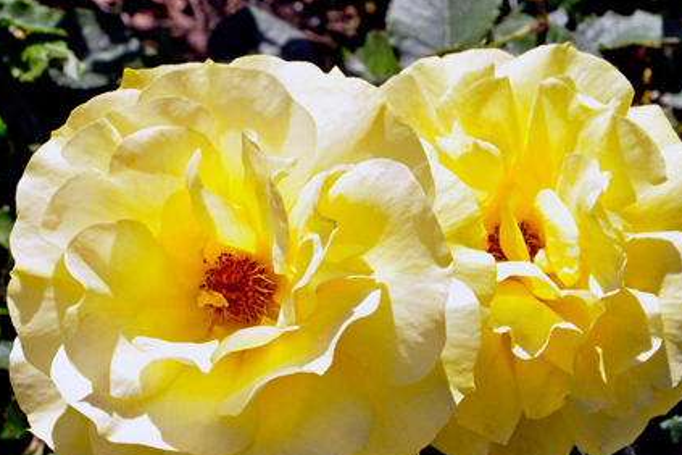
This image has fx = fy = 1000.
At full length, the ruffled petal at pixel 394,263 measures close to 5cm.
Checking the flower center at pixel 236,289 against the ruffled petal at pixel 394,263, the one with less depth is the ruffled petal.
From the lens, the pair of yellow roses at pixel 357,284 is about 22cm away.
